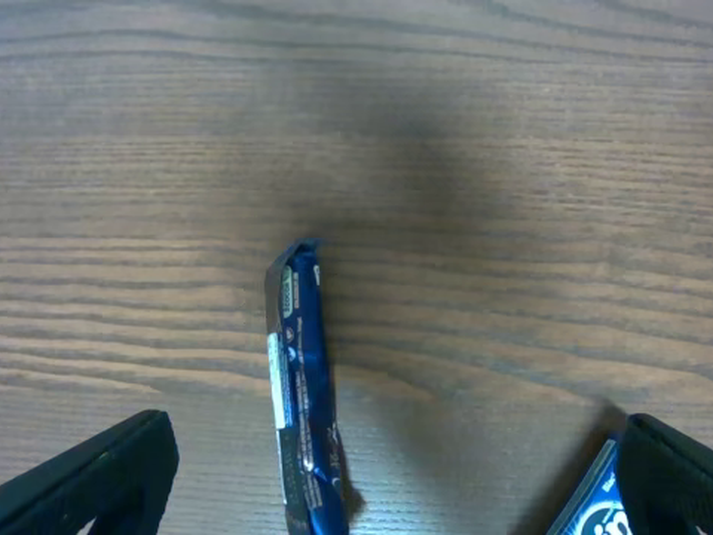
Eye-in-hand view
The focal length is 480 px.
Q1. Could you estimate how far pixel x=312, y=415 is from the camera?
A1. 21.2 centimetres.

Q2. Is pixel x=435, y=403 at a shallower depth than pixel x=20, y=290?
A2. Yes.

Q3. What is the distance between the camera and pixel x=372, y=283?
A3. 25.1 centimetres.

